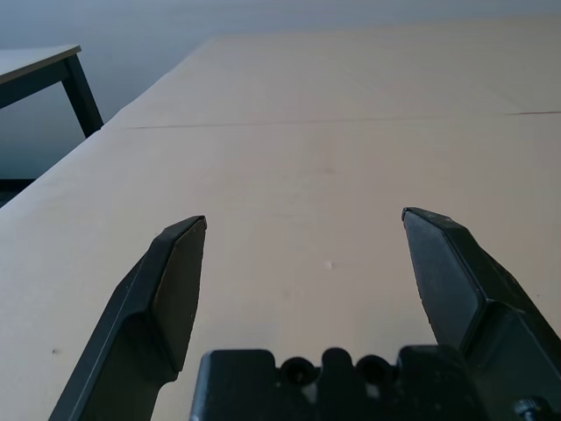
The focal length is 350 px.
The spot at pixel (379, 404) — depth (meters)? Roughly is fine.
Roughly 0.06 meters
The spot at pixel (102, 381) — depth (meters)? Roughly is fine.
Roughly 0.07 meters
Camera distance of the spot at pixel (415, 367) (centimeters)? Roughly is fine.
Roughly 6 centimeters
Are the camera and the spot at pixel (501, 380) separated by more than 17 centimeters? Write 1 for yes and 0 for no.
0
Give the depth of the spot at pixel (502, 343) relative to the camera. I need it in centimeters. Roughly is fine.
Roughly 8 centimeters
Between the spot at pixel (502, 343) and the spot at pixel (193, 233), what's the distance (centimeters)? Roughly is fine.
Roughly 9 centimeters
